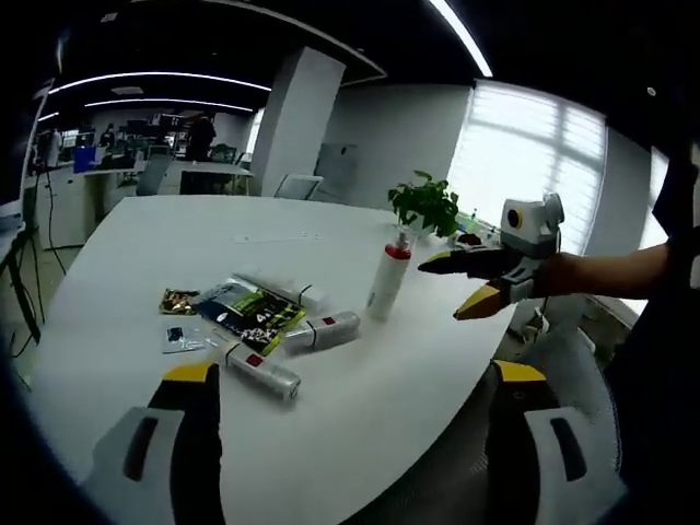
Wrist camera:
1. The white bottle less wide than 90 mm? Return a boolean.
True
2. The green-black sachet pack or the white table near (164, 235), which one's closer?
green-black sachet pack
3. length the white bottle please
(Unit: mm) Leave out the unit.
164
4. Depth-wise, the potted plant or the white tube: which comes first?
white tube
